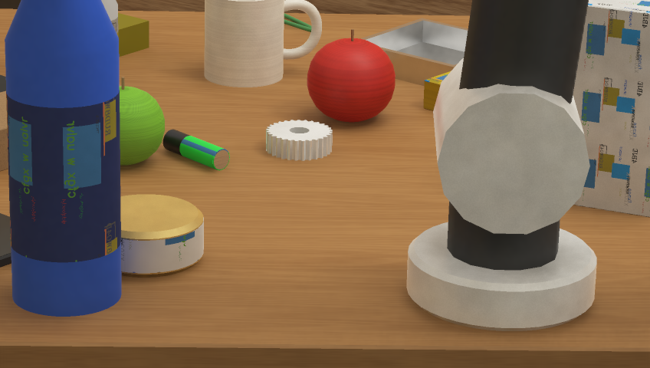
Q: For the battery near (196, 149) and the can near (159, 235), how much farther from the camera is the first? Report lengths in centimeters. Round it.
A: approximately 23 centimetres
Q: how far away is the gear near (299, 139) from the camera in this shot
Report lengths in centimeters. Round it.
A: approximately 176 centimetres
Q: Camera distance of the mug near (251, 40)? Report lengths in centimeters. Round it.
A: approximately 193 centimetres
Q: Distance from camera: which is greater, the surface at (582, 80) or the surface at (169, 338)?
A: the surface at (582, 80)
Q: Which is further into the scene, the surface at (211, 59) or the surface at (546, 146)?
A: the surface at (211, 59)
Q: From the camera, how far is the surface at (0, 59)? Report lengths in centimeters. Round it.
A: approximately 201 centimetres
Q: Is the surface at (581, 268) less than 300 centimetres away from where the picture was taken?
A: yes
Q: Estimate depth: the surface at (629, 226). Report lengths in centimeters. Round it.
A: approximately 164 centimetres
